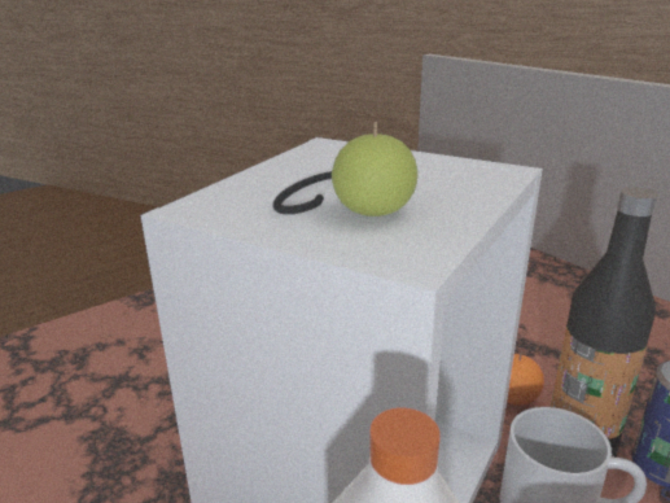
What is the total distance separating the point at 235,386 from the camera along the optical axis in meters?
0.460

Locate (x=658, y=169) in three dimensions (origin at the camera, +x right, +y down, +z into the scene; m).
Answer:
(0.492, -0.125, 0.901)

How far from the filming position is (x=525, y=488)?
0.540 meters

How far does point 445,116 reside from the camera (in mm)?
1213

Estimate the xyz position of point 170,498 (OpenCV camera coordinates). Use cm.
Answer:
(-17.2, 25.8, 59.9)

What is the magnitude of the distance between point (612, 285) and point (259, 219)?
1.138 feet

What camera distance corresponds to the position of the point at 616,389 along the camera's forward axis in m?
0.588

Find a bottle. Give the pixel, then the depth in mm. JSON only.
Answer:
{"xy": [609, 324], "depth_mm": 559}

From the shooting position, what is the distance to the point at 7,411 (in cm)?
72.0

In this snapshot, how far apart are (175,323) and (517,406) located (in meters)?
0.457

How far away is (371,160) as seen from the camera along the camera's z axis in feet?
1.298

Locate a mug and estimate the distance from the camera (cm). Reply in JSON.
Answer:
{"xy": [554, 493], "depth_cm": 52.2}

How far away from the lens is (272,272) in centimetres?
38.9

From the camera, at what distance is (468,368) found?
24.64 inches

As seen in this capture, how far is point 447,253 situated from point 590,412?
343mm

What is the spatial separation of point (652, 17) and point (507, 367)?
224.6 cm
